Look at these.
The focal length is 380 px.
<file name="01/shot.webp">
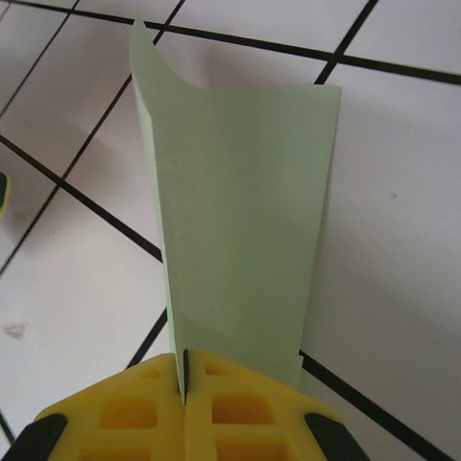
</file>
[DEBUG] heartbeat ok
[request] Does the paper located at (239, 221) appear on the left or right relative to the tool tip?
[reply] right
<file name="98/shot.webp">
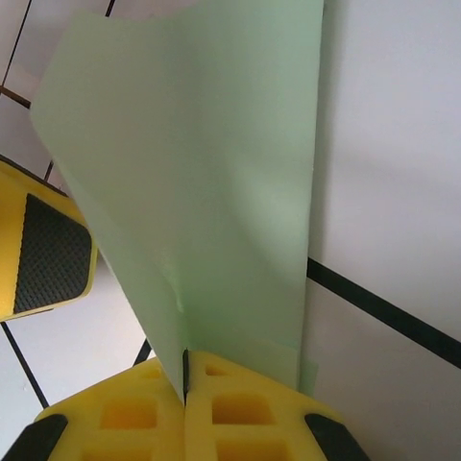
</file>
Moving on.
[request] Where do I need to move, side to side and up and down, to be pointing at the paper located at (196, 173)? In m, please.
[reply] 0.004 right, then 0.039 up
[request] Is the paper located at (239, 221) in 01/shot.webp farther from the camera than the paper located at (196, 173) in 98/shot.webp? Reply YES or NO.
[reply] YES.
